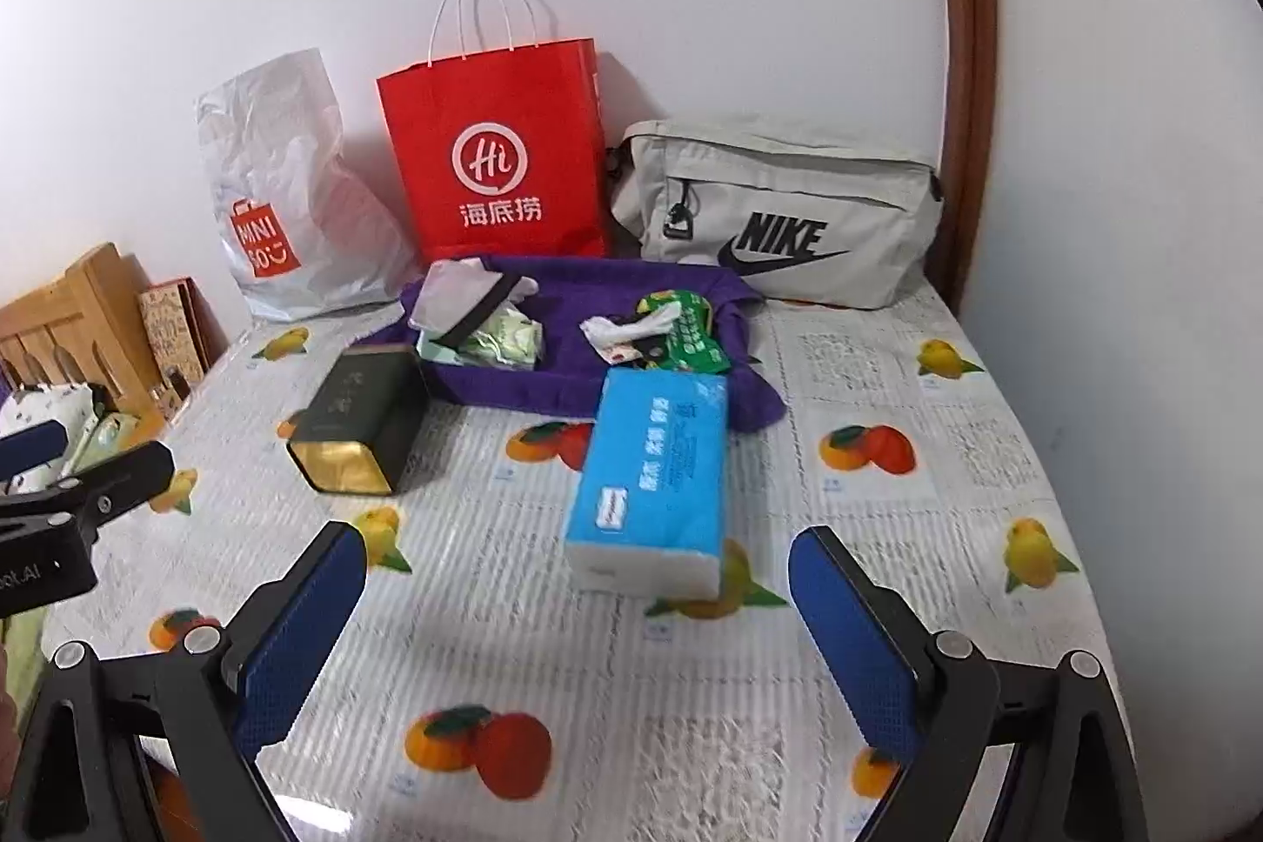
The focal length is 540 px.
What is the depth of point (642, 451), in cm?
33.0
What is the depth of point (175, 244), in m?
0.771
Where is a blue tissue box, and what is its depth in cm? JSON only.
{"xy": [646, 511], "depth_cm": 29.5}
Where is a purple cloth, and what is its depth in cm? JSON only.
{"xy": [574, 291], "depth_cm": 60.0}
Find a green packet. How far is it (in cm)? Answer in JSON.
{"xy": [695, 350], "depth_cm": 44.2}
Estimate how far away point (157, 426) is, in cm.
78.6
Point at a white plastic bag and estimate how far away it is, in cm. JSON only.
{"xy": [313, 243], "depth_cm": 54.4}
